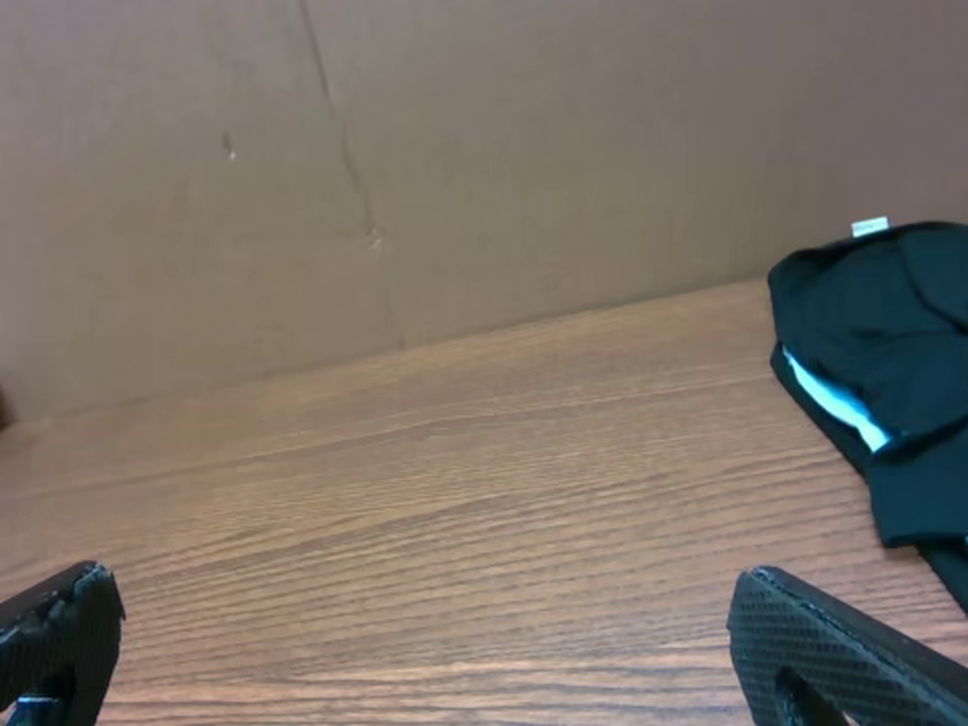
From the hand's current position, the black garment at (924, 309) is to the right.
